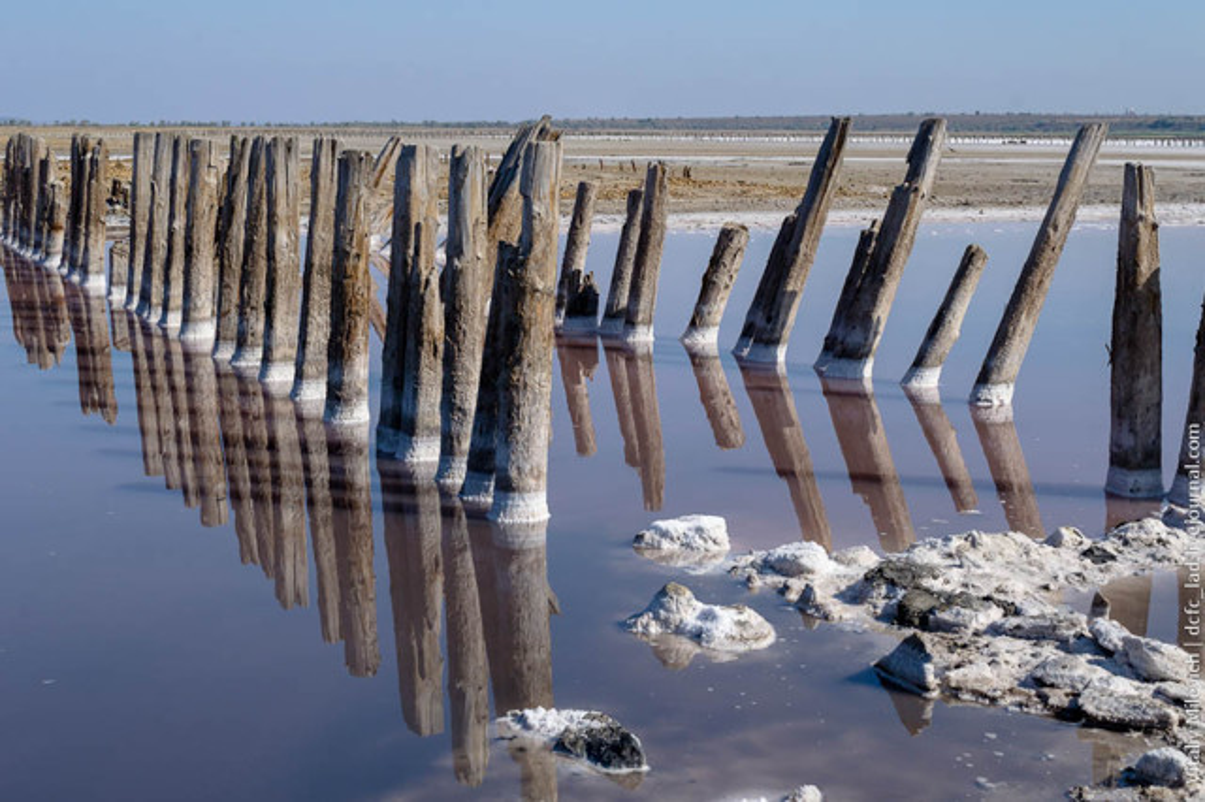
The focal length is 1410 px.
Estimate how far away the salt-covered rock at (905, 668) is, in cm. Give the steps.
Endpoints: (872, 665), (936, 665)
True span ≈ 27.0 cm
Apparent span = 936 − 872 = 64 px
Distance from the camera = focal length × true span / apparent span = 1410 × 27.0 / 64 = 594.8 cm
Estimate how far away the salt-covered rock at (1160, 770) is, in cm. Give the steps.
Endpoints: (1133, 764), (1196, 770)
True span ≈ 22.9 cm
Apparent span = √((1196 − 1133)² + (770 − 764)²) = 63 px
Distance from the camera = focal length × true span / apparent span = 1410 × 22.9 / 63 = 512.5 cm
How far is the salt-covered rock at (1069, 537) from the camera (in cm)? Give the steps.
Endpoints: (1045, 538), (1089, 540)
True span ≈ 24.3 cm
Apparent span = √((1089 − 1045)² + (540 − 538)²) = 44 px
Distance from the camera = focal length × true span / apparent span = 1410 × 24.3 / 44 = 778.7 cm
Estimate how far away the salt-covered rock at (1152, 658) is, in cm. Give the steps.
Endpoints: (1121, 654), (1192, 668)
True span ≈ 30.9 cm
Apparent span = √((1192 − 1121)² + (668 − 654)²) = 72 px
Distance from the camera = focal length × true span / apparent span = 1410 × 30.9 / 72 = 605.1 cm
